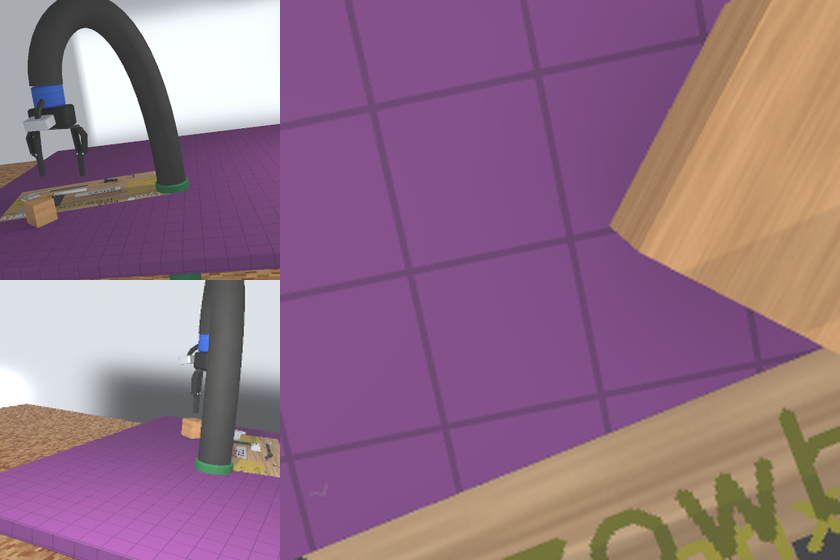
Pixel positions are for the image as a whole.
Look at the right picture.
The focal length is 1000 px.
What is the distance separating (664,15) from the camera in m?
0.22

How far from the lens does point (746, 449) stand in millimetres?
236

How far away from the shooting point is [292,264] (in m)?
0.23

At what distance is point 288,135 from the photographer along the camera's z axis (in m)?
0.22

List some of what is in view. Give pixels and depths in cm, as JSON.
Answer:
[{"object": "block", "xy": [834, 171], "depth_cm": 17.4}]

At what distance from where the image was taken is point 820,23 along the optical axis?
170 mm

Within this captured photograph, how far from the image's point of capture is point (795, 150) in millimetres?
173
